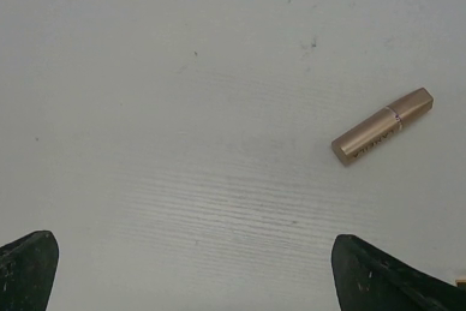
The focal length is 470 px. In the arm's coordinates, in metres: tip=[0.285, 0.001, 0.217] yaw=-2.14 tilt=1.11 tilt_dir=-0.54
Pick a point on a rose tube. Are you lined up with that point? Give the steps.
Rose tube: at (382, 126)
Going straight down, the gripper lands at: (222, 274)
Offset right in the image ≈ 0.118 m
Offset up in the image ≈ 0.105 m
Image right, in the arm's axes = (cos(yaw), sin(yaw)) = (cos(-2.14), sin(-2.14)) = (-0.539, -0.842)
Image up, in the arm's axes = (-sin(yaw), cos(yaw)) = (0.842, -0.539)
Move = offset right × image right + offset up × image up = 0.118 × (-0.539, -0.842) + 0.105 × (0.842, -0.539) = (0.025, -0.156) m
Target = tip + move = (0.285, 0.001) + (0.025, -0.156) = (0.310, -0.155) m
Length of the move = √(0.025² + (-0.156)²) = 0.158 m
Lined up (within 0.02 m)? 0.158 ≥ 0.02, so no
